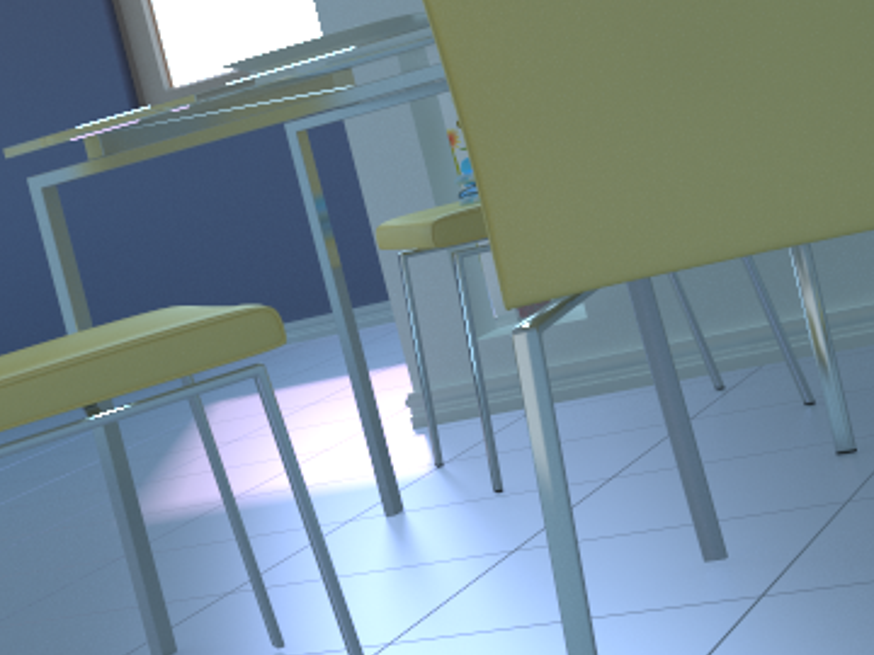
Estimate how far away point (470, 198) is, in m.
3.96
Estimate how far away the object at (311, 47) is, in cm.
227.7
